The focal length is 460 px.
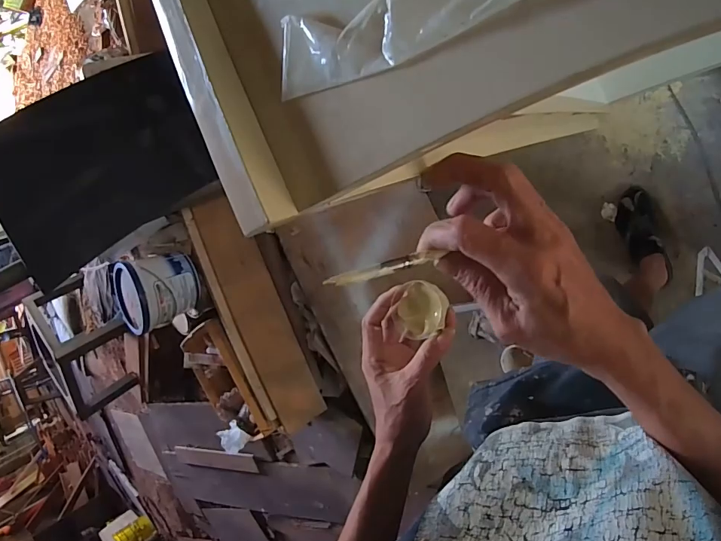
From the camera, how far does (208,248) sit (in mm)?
1244

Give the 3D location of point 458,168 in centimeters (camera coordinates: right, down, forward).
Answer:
(5.7, -6.0, 26.1)

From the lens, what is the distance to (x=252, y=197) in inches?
7.42

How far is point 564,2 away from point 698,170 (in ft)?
3.783

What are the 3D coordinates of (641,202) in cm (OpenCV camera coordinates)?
(71.0, -18.3, 101.1)

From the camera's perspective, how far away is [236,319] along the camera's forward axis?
123.6 centimetres

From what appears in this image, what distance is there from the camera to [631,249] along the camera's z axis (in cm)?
103.0

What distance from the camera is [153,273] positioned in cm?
112.8

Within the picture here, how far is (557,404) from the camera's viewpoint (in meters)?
0.468

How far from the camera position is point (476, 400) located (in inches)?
21.64

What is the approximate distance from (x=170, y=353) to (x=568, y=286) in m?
1.942

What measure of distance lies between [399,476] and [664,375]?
0.275 m

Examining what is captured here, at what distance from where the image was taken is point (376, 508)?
410mm

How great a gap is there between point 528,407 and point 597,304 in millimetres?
260

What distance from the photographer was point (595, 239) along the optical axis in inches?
45.95

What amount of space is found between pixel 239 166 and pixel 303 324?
1193 mm

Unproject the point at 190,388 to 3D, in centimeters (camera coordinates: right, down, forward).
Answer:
(-78.4, 53.4, 197.6)
